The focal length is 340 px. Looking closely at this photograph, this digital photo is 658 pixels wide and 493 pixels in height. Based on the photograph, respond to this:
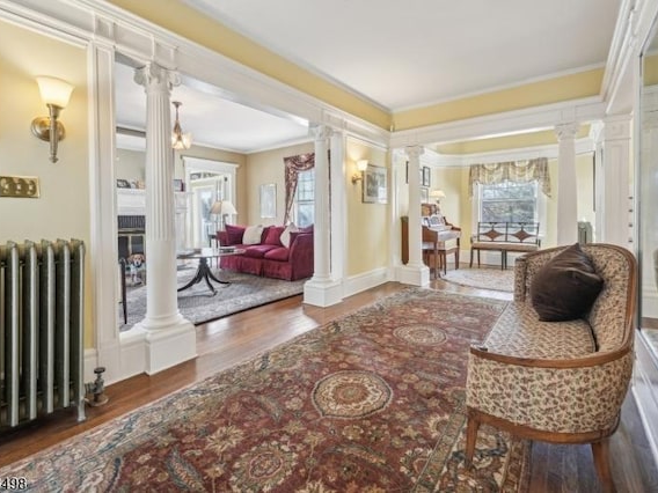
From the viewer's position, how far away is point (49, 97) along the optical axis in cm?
191

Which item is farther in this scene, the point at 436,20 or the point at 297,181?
the point at 297,181

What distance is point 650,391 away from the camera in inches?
68.9

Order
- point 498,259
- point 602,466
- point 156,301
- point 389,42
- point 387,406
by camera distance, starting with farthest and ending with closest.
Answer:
point 498,259, point 389,42, point 156,301, point 387,406, point 602,466

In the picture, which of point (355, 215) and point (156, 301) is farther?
point (355, 215)

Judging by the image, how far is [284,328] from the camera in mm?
3387

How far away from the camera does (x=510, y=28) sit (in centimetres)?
301

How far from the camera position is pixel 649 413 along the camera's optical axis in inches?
67.5

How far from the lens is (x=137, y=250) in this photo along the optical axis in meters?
5.58

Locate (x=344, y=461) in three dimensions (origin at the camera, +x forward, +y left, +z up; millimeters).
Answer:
(1521, -72, -971)

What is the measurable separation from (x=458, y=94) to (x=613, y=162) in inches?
79.9

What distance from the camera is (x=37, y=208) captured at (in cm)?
197

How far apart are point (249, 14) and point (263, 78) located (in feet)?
1.83

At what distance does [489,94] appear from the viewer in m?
4.47

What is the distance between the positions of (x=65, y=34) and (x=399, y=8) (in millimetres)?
2330

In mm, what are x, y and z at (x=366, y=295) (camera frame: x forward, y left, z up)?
(4733, -533, -693)

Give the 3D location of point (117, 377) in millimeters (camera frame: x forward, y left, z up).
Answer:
(2303, 1427, -889)

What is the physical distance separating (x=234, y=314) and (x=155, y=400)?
1784mm

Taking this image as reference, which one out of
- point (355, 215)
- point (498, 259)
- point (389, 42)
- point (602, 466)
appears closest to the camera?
point (602, 466)

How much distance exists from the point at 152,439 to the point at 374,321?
229cm

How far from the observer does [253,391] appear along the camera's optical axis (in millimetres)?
2130

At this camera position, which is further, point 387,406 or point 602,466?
point 387,406

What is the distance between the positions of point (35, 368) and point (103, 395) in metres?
0.52
